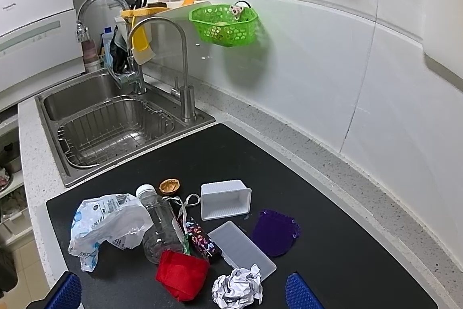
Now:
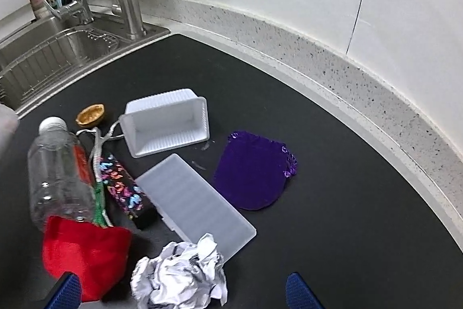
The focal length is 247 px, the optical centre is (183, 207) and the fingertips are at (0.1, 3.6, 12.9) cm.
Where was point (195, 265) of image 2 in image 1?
[250, 278]
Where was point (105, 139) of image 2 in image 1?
[184, 206]
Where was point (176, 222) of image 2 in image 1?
[233, 260]
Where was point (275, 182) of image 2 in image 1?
[287, 240]
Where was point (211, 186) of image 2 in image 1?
[251, 240]
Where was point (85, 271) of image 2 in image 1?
[188, 281]
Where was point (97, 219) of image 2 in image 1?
[187, 255]
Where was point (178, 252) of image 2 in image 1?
[239, 273]
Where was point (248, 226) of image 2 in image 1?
[272, 263]
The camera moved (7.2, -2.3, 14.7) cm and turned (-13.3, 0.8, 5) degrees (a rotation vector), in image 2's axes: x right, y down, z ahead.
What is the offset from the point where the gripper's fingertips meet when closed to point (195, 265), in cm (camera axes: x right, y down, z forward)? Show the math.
Match in image 1: (250, 278)
Lens distortion: too large to triangulate
Depth ≈ 14.4 cm
Right of the camera = (x − centre x) × depth ÷ focal length = (195 − 183) × 14.4 ÷ 247 = 0.7 cm
Down from the camera = (y − centre y) × depth ÷ focal length = (265 − 207) × 14.4 ÷ 247 = 3.4 cm
Offset = (right, down, depth) − fingertips = (0.7, 3.4, 14.4) − (0.1, 3.6, 12.9) = (0.6, -0.2, 1.5) cm
Would closing now pinch that exact spot? maybe
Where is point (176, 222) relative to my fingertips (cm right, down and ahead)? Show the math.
Match in image 1: (233, 260)
Lens distortion: small
Without the rotation = (233, 260) rotated by (13.3, -0.8, -5) degrees = (230, 198)
Parallax in x = 230 − 176 = 54 px
Pixels from centre = 230 − 183 = 47 px
Depth = (focal length × move right − pixels from centre × move ahead) ÷ parallax = (247 × 7.2 − 47 × 14.7) ÷ 54 = (1778.4 − 690.9) ÷ 54 = 1087.5 ÷ 54 = 20.1 cm
Right of the camera = (x − centre x) × depth ÷ focal length = (176 − 183) × 20.1 ÷ 247 = -0.6 cm
Down from the camera = (y − centre y) × depth ÷ focal length = (222 − 207) × 20.1 ÷ 247 = 1.2 cm
Offset = (right, down, depth) − fingertips = (-0.6, 1.2, 20.1) − (0.1, 3.6, 12.9) = (-0.7, -2.4, 7.2) cm
Would closing now pinch that exact spot? no
